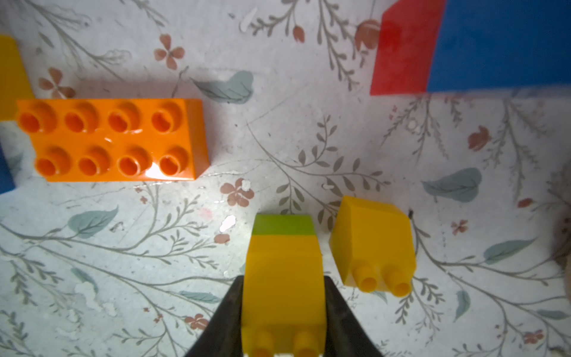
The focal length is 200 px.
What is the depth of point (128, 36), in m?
0.09
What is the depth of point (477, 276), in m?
0.13
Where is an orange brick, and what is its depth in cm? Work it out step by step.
Pixel: (98, 140)
Opposite edges: (112, 99), (113, 181)
Size in pixels = √((113 - 112)² + (181 - 99)²) = 82 px
True size ≈ 3.2 cm
Distance from the camera = focal length × true size / size in pixels = 200 × 3.2 / 82 = 7.8 cm
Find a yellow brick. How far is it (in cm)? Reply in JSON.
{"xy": [371, 246], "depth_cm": 9.2}
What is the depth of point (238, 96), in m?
0.09
